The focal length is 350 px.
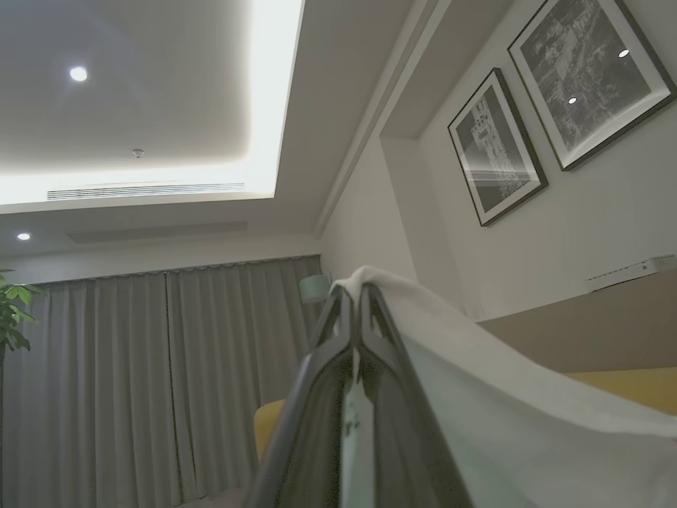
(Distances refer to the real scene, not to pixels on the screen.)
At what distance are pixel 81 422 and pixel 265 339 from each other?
165.6cm

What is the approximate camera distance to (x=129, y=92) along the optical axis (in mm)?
2047

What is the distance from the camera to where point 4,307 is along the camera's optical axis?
240.6 cm

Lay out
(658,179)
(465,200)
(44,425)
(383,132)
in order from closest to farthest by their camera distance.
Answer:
(658,179)
(465,200)
(383,132)
(44,425)

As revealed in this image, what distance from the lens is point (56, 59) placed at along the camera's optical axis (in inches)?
69.86

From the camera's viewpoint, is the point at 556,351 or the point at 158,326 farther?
the point at 158,326

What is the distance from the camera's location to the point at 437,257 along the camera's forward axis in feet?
6.401

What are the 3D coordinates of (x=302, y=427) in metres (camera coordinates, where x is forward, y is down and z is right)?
(0.071, 0.037, -0.008)

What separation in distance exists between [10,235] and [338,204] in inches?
108.83

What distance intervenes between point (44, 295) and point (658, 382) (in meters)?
4.130

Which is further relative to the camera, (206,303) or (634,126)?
(206,303)

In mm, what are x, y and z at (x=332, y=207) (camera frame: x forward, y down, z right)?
(3217, -432, -54)

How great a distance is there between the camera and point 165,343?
3.240m

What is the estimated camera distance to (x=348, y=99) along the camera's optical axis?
2.157 m

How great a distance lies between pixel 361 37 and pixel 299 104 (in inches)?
21.27

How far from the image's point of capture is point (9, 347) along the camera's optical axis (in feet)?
7.552

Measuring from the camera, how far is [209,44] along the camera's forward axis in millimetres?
1862
